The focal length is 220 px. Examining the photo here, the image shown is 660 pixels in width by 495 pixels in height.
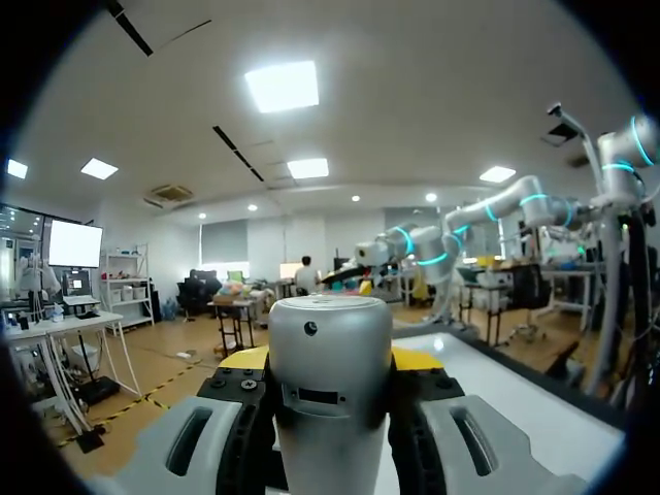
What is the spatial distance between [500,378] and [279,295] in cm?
478.3

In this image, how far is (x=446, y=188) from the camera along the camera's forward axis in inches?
163.58

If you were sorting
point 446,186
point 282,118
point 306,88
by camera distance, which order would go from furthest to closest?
point 446,186 > point 282,118 > point 306,88

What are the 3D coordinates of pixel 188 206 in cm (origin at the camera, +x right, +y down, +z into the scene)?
(-317.4, -104.1, 387.7)

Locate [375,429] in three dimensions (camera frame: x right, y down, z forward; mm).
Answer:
(18, 77, 73)

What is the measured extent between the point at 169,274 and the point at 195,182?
2.664 m

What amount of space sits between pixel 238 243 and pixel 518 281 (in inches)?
217.51

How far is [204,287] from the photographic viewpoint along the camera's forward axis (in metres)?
4.522

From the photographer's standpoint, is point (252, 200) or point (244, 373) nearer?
point (244, 373)

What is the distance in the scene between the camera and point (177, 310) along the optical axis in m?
4.222

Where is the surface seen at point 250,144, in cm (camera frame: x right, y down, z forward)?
(-108.7, -140.8, 239.4)

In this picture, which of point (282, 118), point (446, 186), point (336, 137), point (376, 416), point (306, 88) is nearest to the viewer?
point (376, 416)

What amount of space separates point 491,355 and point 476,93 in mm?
2420

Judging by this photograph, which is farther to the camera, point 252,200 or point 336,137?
point 252,200

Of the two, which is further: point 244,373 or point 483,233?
point 483,233

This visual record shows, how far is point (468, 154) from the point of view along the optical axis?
2743 mm

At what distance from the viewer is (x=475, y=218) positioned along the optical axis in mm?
777

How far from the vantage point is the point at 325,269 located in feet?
16.480

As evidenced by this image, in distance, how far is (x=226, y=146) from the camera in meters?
2.323

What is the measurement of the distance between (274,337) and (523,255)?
19.534 feet

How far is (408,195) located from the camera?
456.5cm

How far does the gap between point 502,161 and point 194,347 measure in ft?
19.034

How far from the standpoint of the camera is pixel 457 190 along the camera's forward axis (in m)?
4.267
